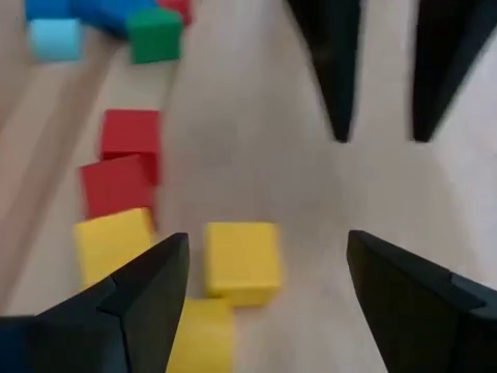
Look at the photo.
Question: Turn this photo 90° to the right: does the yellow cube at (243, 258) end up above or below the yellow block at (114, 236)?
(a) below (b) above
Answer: a

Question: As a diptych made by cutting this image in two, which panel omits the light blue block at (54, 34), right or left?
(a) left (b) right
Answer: b

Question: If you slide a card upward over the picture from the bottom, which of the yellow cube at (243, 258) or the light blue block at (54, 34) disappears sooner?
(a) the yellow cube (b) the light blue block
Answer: a

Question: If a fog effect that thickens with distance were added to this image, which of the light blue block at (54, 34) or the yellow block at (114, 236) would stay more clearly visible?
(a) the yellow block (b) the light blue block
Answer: a

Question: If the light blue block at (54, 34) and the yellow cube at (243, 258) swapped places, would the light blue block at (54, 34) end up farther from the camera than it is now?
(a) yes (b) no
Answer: b

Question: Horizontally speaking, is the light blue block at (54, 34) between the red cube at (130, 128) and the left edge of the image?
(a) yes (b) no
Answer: a

